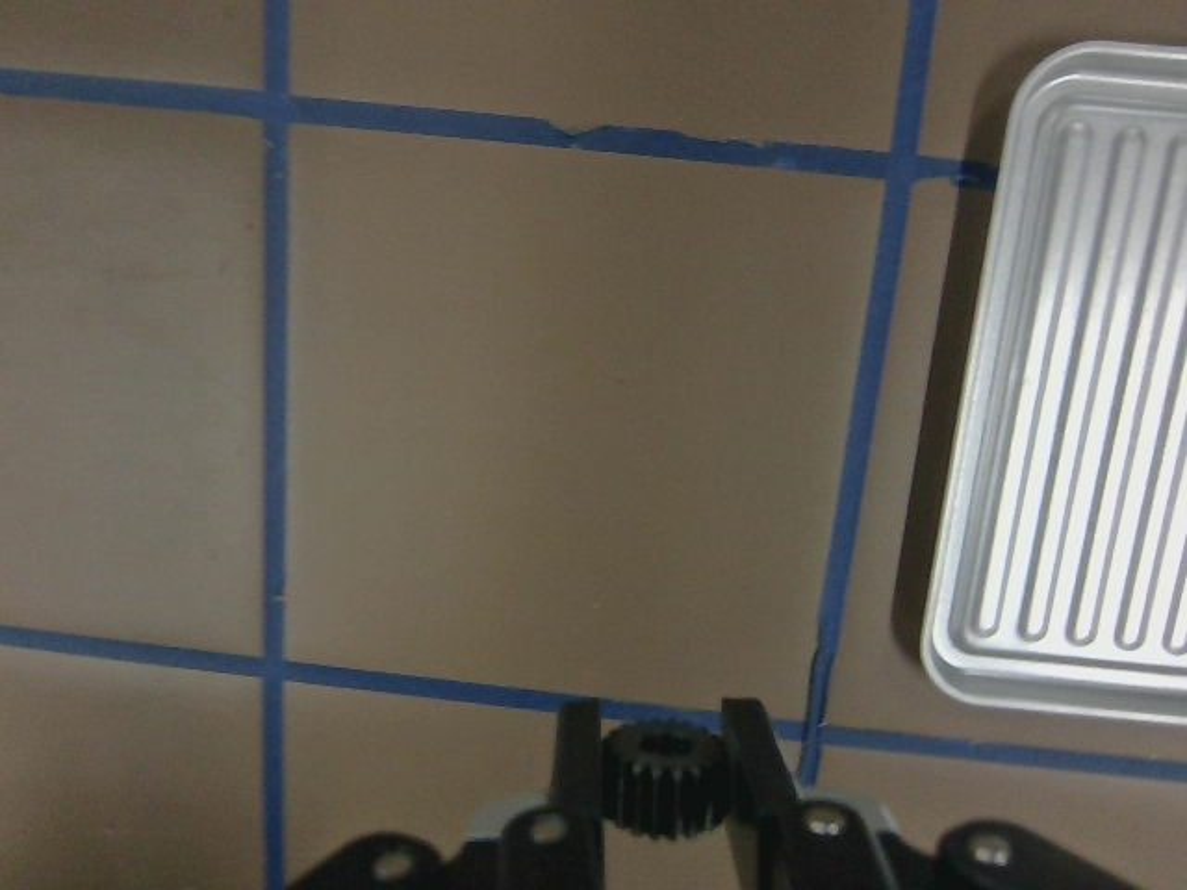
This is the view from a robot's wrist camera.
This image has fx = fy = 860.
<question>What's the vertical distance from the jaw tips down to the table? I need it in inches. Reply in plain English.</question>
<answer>The tips are 8.0 inches up.</answer>
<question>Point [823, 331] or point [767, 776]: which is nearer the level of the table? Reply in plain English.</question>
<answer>Point [823, 331] is lower.</answer>
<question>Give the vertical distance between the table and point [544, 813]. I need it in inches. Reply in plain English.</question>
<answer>Its height is 9.7 inches.</answer>
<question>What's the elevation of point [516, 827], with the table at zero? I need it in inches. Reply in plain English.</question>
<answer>It's 9.9 inches up.</answer>
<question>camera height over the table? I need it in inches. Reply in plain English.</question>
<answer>It's 13.7 inches up.</answer>
